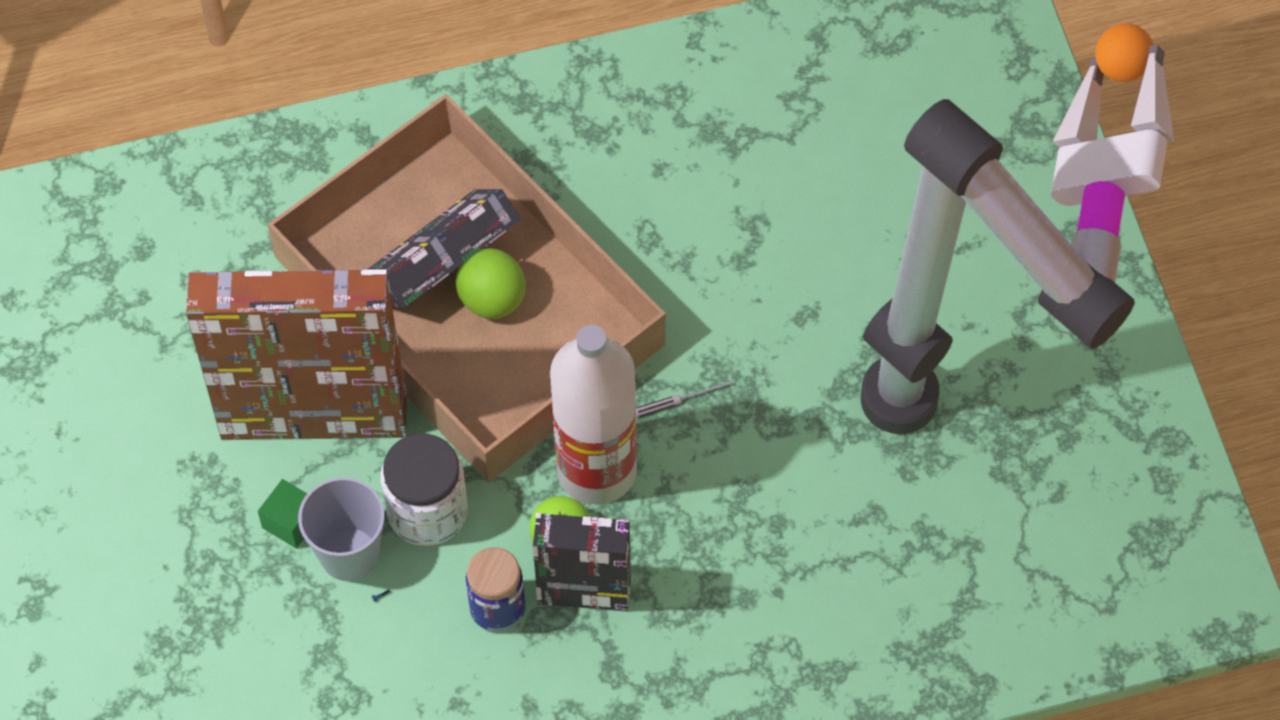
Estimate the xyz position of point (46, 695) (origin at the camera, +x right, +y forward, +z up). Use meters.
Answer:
(-0.633, 3.476, -0.358)

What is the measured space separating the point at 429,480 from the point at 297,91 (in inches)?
47.91

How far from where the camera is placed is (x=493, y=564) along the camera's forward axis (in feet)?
11.263

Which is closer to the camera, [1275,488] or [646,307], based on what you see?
[646,307]

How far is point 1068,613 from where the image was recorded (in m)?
3.512

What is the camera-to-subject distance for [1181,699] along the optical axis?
4.121 m

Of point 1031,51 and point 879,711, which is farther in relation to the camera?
point 1031,51

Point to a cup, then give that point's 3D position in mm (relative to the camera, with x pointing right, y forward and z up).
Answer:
[343,527], at (-323, 3555, -183)

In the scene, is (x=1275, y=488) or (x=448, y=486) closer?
(x=448, y=486)

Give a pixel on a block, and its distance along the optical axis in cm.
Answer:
(283, 513), 352.1 cm

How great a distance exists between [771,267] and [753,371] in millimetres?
135

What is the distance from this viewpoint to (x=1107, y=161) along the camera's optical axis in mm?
3311

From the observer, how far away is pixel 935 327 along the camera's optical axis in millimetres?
3473

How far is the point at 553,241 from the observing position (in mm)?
3723

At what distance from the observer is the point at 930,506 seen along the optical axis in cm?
357.1

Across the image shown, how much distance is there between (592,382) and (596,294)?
357mm

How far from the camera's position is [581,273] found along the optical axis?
12.151 ft

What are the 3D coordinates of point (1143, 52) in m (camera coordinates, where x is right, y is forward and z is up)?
(0.519, 3.359, 0.317)

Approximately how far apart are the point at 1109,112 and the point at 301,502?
1.505 meters
